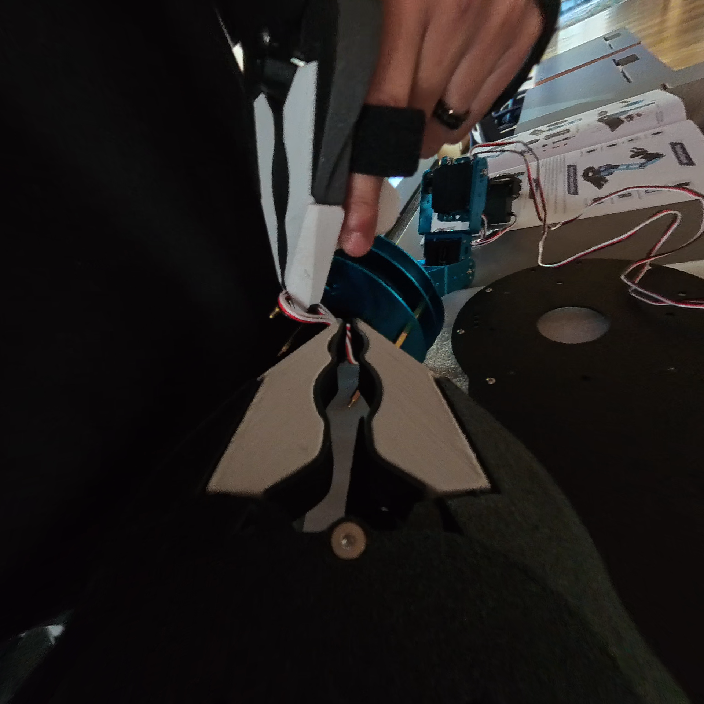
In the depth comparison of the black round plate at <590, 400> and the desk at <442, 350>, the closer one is the black round plate.
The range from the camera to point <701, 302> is seventeen centimetres.
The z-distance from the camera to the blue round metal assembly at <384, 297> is seventeen centimetres.
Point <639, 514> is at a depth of thirteen centimetres.
